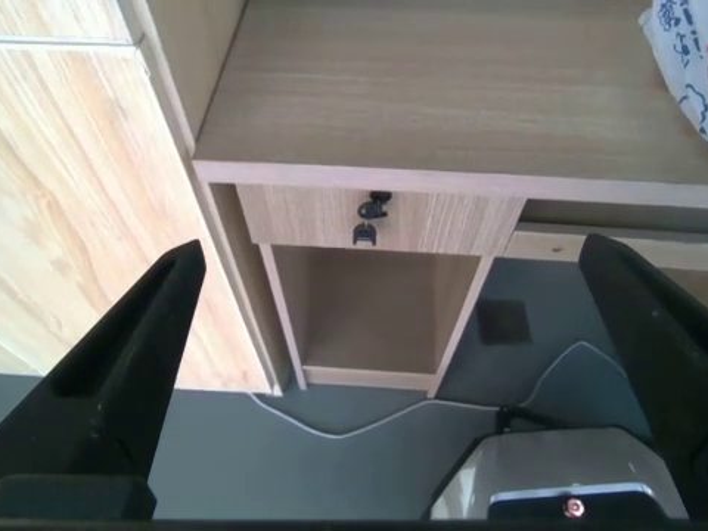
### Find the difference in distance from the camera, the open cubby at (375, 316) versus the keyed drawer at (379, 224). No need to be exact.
49 centimeters, approximately.

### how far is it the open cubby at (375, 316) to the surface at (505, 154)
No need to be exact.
Somewhere around 61 centimeters.

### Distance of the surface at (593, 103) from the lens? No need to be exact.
Around 49 centimeters.

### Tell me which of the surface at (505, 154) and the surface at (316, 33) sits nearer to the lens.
The surface at (505, 154) is the nearer one.

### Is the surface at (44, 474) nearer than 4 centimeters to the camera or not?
no

